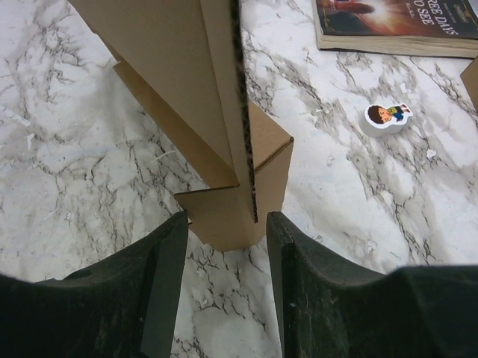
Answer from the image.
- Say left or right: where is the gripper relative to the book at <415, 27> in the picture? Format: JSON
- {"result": "left"}
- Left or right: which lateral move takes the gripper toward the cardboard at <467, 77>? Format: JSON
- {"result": "right"}
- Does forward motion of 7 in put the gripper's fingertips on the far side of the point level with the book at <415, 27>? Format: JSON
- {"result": false}
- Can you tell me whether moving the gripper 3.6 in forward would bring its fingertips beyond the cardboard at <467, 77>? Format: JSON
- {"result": false}
